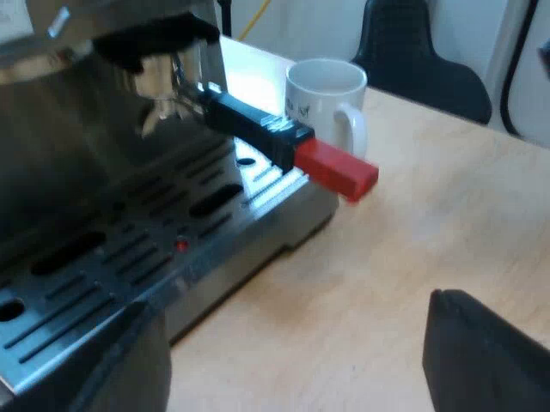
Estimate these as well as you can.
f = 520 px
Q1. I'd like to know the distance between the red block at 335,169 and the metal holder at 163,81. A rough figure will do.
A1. 0.13 meters

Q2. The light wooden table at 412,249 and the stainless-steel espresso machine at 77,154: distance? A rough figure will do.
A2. 0.29 meters

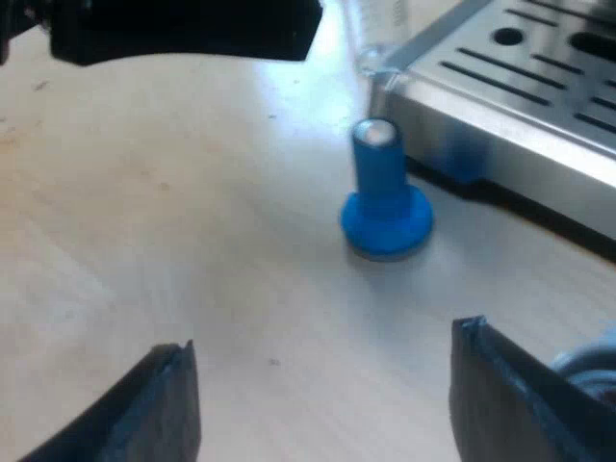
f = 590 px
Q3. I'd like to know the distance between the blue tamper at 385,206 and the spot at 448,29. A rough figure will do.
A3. 0.13 meters

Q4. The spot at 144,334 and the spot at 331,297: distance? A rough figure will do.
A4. 0.10 meters

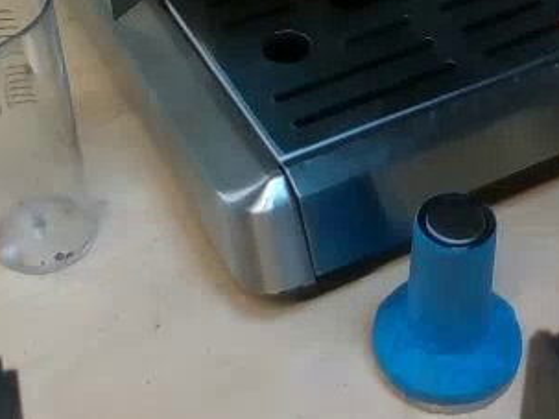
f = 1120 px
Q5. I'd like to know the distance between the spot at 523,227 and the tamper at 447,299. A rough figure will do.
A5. 0.09 meters

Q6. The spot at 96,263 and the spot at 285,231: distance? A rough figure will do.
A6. 0.09 meters

